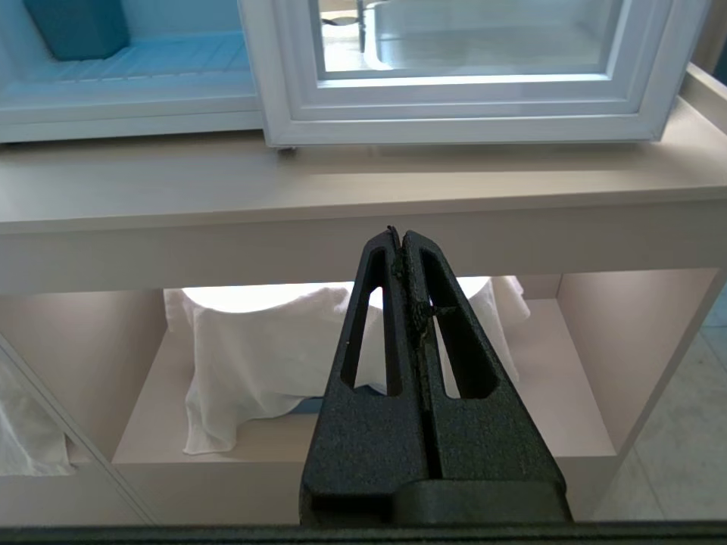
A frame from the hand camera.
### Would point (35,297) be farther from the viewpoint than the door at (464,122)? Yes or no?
Yes

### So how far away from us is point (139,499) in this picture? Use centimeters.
Somewhere near 89.6 cm.

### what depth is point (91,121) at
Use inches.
I'd say 21.1 in.

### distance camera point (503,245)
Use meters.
About 0.477 m.

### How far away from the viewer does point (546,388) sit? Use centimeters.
The camera is 86.0 cm from point (546,388).

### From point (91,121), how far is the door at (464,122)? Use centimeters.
Just about 40.2 cm.

